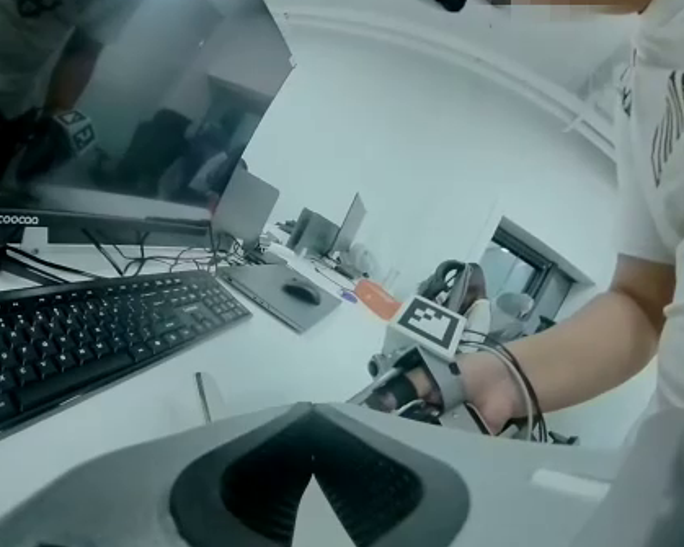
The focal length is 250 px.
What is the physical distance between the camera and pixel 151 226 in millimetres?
312

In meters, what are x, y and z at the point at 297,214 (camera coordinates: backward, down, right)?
(-2.341, -0.578, -0.422)

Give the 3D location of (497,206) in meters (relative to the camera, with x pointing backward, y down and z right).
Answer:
(-2.044, -0.604, 1.399)

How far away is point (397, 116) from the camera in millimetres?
2160

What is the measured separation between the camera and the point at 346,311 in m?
0.81

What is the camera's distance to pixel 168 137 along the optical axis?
0.852 feet

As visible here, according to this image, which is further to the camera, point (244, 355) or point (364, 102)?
point (364, 102)

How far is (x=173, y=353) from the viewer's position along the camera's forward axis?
24.5 centimetres

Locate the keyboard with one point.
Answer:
[64,346]

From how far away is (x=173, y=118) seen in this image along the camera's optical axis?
0.25 m

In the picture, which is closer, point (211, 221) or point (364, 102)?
point (211, 221)

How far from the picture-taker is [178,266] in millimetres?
451

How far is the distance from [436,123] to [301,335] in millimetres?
2445

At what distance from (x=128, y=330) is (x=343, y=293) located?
2.629 ft

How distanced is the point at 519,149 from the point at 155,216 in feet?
9.21

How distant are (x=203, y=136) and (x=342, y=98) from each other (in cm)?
249.0

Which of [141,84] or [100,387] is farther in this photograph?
[141,84]

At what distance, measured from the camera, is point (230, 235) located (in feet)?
2.27
